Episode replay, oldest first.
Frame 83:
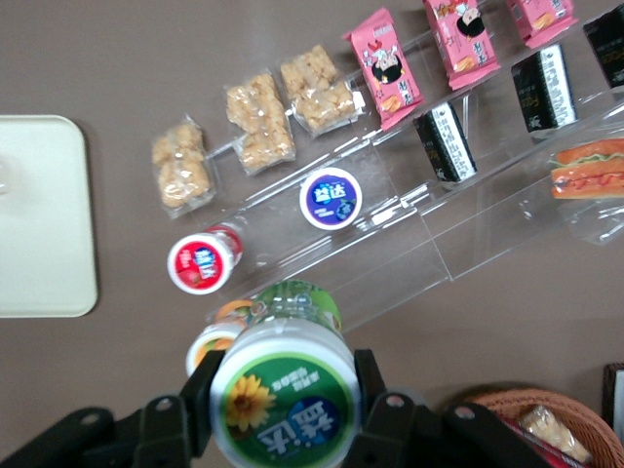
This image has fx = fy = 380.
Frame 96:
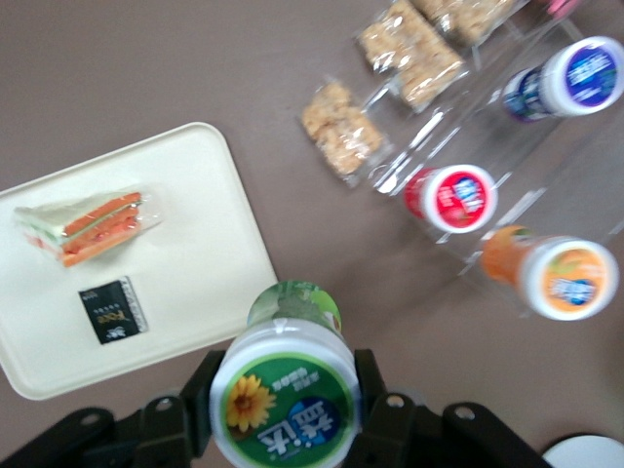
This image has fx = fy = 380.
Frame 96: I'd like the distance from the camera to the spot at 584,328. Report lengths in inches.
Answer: 19.4 inches.
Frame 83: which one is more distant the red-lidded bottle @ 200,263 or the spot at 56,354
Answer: The spot at 56,354.
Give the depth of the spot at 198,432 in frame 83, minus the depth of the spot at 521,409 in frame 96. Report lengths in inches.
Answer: -15.6 inches.
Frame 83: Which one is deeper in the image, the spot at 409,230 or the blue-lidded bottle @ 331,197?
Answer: The spot at 409,230.
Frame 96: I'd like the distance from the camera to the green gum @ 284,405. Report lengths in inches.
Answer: 5.1 inches.
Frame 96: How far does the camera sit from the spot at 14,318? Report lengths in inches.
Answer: 19.0 inches.
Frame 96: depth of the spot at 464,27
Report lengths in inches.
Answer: 15.3 inches.
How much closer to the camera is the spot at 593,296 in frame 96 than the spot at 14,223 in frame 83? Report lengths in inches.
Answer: 9.9 inches.
